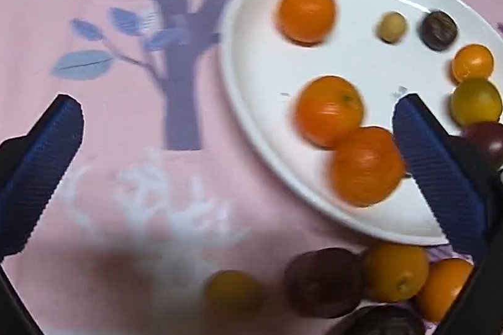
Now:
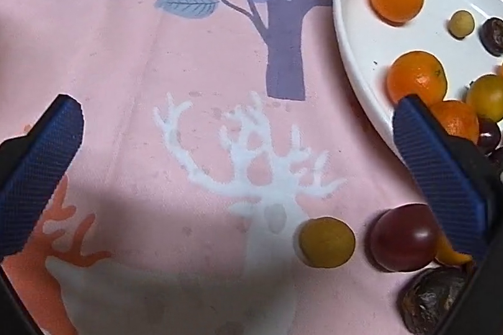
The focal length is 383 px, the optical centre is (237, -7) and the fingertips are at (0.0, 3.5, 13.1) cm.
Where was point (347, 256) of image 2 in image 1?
[259, 306]
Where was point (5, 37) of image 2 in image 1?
out of view
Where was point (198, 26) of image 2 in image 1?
[93, 87]
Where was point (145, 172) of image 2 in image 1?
[49, 237]
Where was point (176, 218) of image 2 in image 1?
[81, 279]
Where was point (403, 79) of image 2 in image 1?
[308, 112]
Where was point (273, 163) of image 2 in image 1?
[173, 218]
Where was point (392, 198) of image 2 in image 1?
[304, 242]
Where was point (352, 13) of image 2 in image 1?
[249, 46]
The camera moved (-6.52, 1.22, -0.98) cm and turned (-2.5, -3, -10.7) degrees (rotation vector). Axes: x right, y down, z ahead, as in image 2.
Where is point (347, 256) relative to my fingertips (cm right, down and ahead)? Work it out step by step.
Match in image 1: (259, 306)
Lens distortion: too large to triangulate
Depth by eye: about 14.8 cm
Right of the camera: about 5.3 cm
Down from the camera: about 12.7 cm
Offset = (right, down, depth) - fingertips = (5.3, 12.7, 14.8) - (0.0, 3.5, 13.1) = (5.3, 9.2, 1.7) cm
Between the fingers? no
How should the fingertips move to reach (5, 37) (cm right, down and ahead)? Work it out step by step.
Match in image 1: out of view, so can't triangulate
Depth by eye: about 19.7 cm
Right of the camera: about -13.8 cm
Down from the camera: about 2.6 cm
Offset = (right, down, depth) - fingertips = (-13.8, 2.6, 19.7) - (0.0, 3.5, 13.1) = (-13.8, -0.9, 6.6) cm
Between the fingers? no
